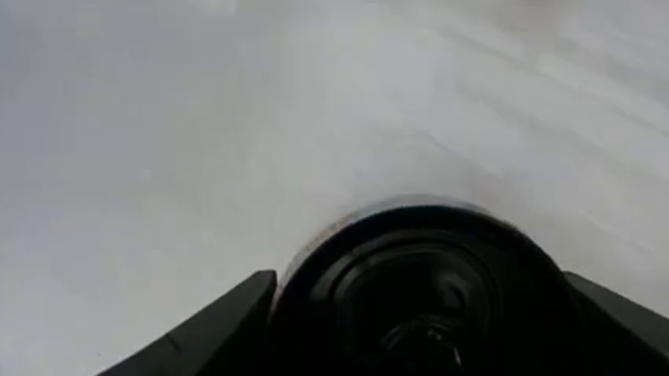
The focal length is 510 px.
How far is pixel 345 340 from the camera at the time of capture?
3.57 inches

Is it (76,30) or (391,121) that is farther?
(76,30)

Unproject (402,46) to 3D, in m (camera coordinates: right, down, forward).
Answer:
(0.033, -0.068, 0.249)

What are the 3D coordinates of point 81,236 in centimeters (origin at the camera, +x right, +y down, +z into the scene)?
(-14.2, 2.8, 29.8)

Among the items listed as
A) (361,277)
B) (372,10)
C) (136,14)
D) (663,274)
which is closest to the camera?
(361,277)

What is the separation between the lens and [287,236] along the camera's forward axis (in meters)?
0.264

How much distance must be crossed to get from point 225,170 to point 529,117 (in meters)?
0.155

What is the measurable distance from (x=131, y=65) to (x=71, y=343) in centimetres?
16.1

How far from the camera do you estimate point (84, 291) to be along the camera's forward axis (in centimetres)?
29.7

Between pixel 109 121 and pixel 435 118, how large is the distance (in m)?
0.179

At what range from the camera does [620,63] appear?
220mm

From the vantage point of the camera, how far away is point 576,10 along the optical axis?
0.741 feet

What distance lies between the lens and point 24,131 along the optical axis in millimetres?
309

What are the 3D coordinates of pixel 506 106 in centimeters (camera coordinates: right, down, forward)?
(8.0, -3.8, 23.4)

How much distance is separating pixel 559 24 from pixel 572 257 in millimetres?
106

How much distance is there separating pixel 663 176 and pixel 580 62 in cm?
6.3

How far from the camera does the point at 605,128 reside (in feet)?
0.726

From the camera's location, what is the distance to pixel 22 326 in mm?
309

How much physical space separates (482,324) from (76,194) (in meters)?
0.272

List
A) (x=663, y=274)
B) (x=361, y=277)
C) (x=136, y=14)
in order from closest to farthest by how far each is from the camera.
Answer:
(x=361, y=277) → (x=663, y=274) → (x=136, y=14)

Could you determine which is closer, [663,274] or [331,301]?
[331,301]

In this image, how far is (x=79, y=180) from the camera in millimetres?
299
